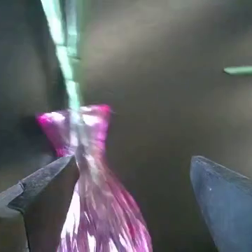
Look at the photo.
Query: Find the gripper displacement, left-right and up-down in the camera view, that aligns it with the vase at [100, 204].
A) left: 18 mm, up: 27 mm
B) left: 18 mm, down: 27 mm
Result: B)
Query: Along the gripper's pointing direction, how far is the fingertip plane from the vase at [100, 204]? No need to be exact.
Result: 7 mm.
